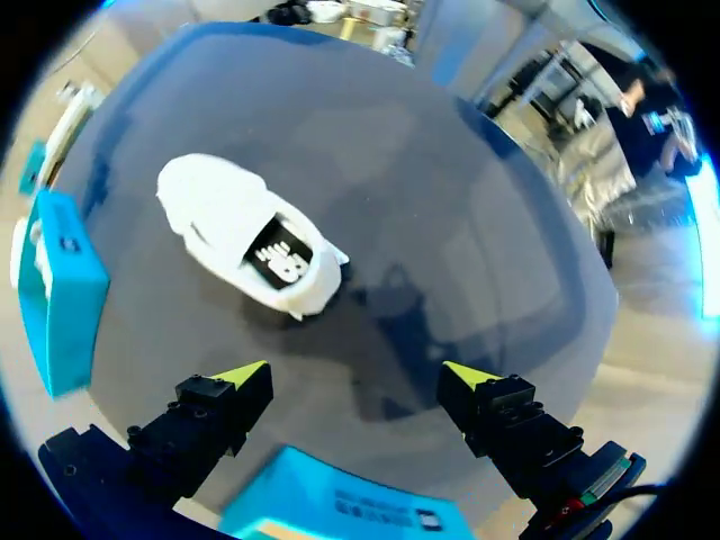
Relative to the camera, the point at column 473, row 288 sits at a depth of 11.9 inches.
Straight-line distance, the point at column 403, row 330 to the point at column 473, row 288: 4.5 inches.
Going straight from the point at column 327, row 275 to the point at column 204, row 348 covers 8.7 inches.
